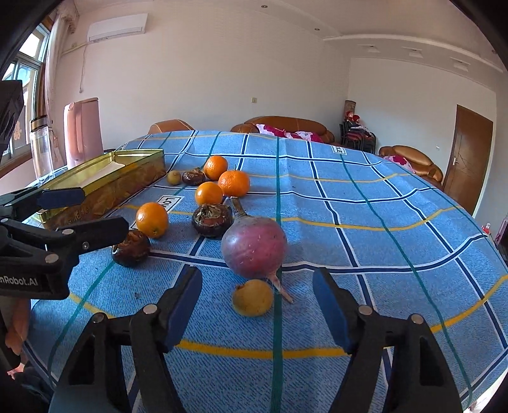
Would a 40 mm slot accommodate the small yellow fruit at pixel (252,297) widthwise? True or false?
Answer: True
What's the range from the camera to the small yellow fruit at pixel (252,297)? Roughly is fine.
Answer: 115 mm.
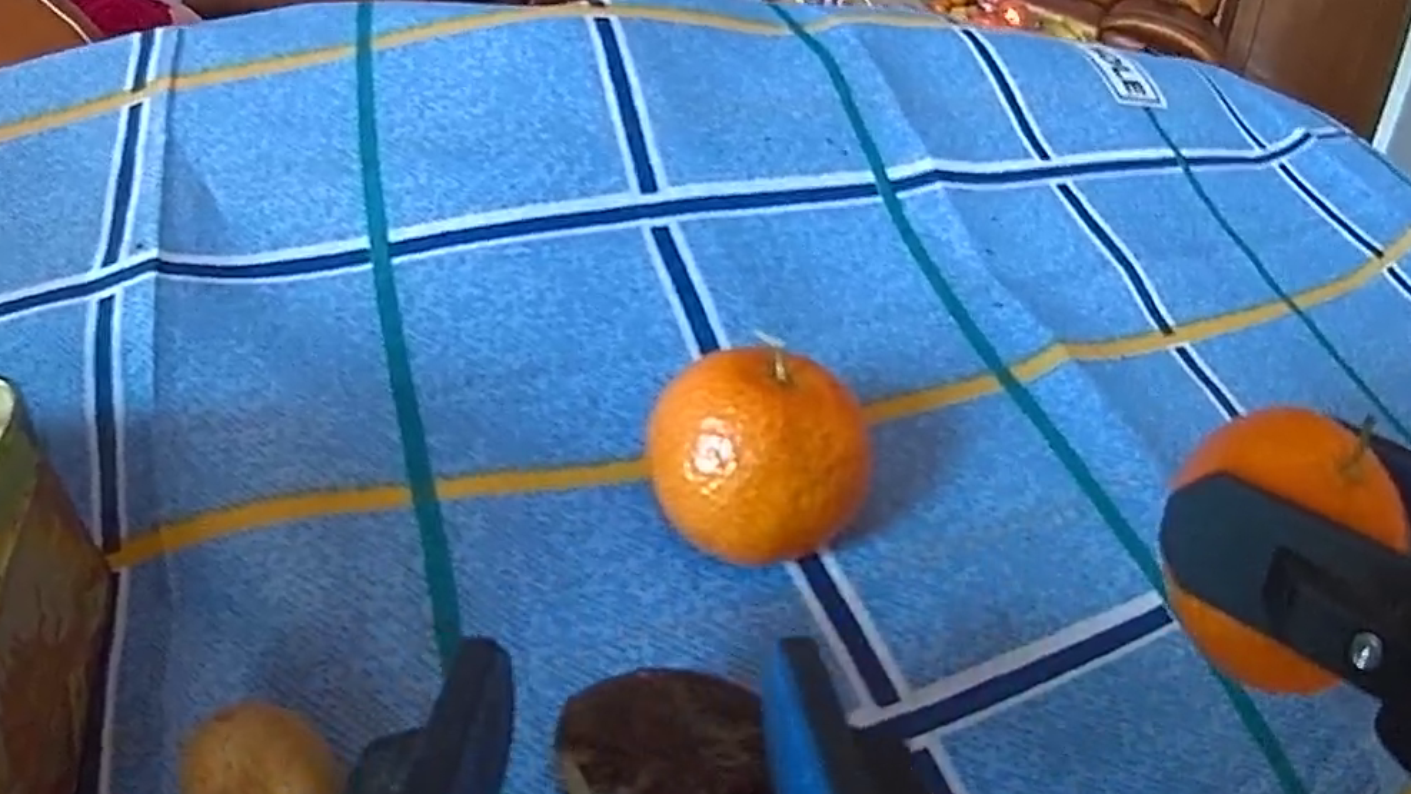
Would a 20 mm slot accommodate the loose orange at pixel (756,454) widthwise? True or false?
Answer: False
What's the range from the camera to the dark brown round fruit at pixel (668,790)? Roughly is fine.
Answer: 116 mm.
